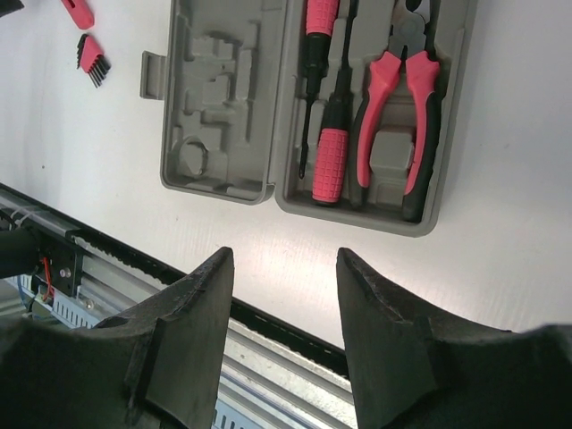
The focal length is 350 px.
**Question:** Would pushing the pliers seen at (407, 24) away from the screwdriver seen at (320, 12) send it rightward in this image? Format: JSON
**Answer:** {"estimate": "yes"}

**Question:** If the screwdriver seen at (320, 12) were knocked directly away from the pliers seen at (407, 24), would it slide toward the left or right edge of the picture? Format: JSON
**Answer:** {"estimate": "left"}

